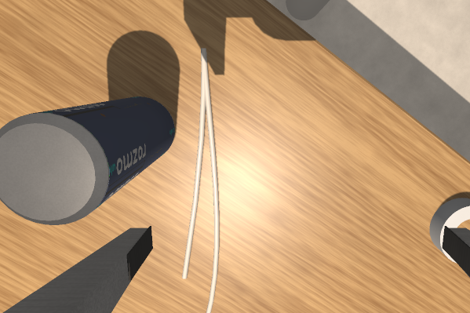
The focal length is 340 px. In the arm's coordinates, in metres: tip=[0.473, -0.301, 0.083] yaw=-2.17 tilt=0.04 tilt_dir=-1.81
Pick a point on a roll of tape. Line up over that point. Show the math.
Roll of tape: pixel (462, 212)
Where the gripper would land: (276, 145)
Gap right in the image ≈ 0.161 m
Gap up in the image ≈ -0.056 m
Image right, in the arm's axes = (cos(yaw), sin(yaw)) = (cos(-2.17), sin(-2.17)) = (-0.564, -0.826)
Image up, in the arm's axes = (-sin(yaw), cos(yaw)) = (0.826, -0.564)
Move = gap right × image right + gap up × image up = 0.161 × (-0.564, -0.826) + (-0.056) × (0.826, -0.564) = (-0.137, -0.101) m
Goal = tip + move = (0.473, -0.301) + (-0.137, -0.101) = (0.336, -0.402) m
Length of the move = √((-0.137)² + (-0.101)²) = 0.170 m
Lined up before the move (within 0.02 m)? 0.170 ≥ 0.02, so no
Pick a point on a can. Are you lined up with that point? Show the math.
Can: pixel (78, 156)
Where the gripper would land: (276, 145)
Gap right in the image ≈ -0.095 m
Gap up in the image ≈ 0.022 m, after correcting for the viewing angle (in raw pixels, the point is below the landing spot)
Image right, in the arm's axes = (cos(yaw), sin(yaw)) = (cos(-2.17), sin(-2.17)) = (-0.564, -0.826)
Image up, in the arm's axes = (-sin(yaw), cos(yaw)) = (0.826, -0.564)
Move = gap right × image right + gap up × image up = -0.095 × (-0.564, -0.826) + 0.022 × (0.826, -0.564) = (0.072, 0.066) m
Goal = tip + move = (0.473, -0.301) + (0.072, 0.066) = (0.545, -0.235) m
Length of the move = √(0.072² + 0.066²) = 0.098 m
Lined up (within 0.02 m)? 0.098 ≥ 0.02, so no
